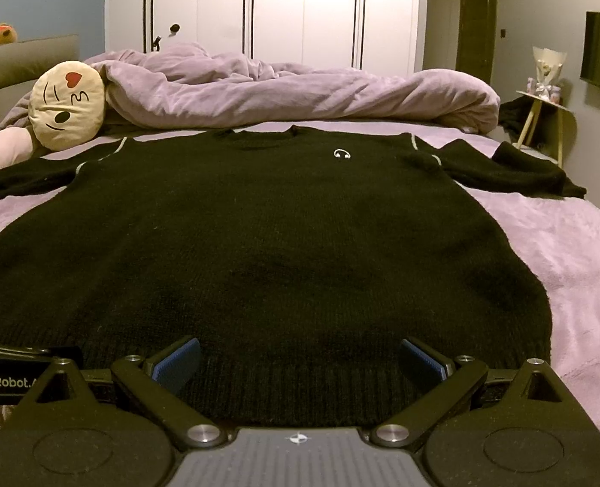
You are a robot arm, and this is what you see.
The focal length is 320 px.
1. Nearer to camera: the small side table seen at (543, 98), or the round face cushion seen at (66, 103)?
the round face cushion
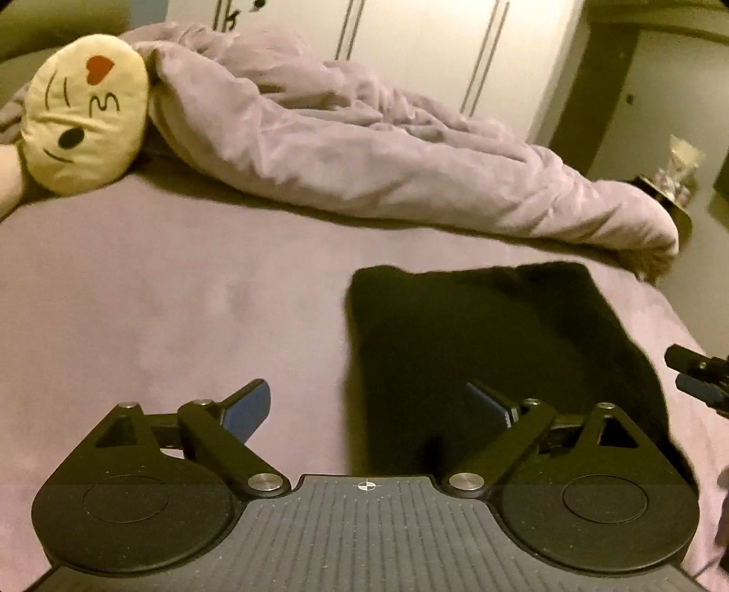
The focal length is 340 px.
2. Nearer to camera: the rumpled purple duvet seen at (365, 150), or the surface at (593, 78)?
the rumpled purple duvet seen at (365, 150)
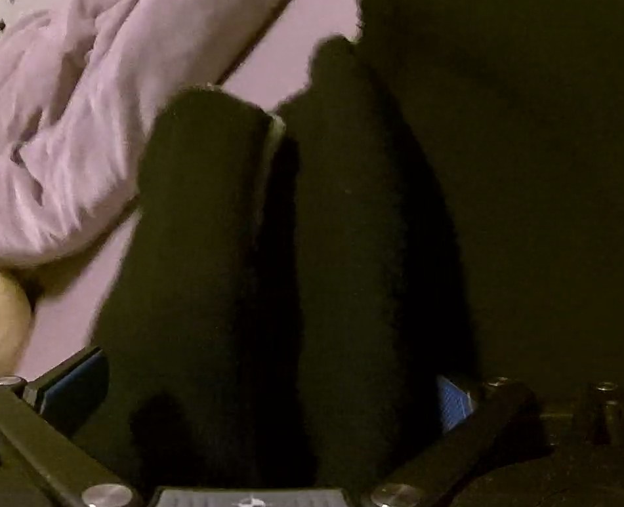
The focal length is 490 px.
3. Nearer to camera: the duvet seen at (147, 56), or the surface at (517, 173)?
the surface at (517, 173)
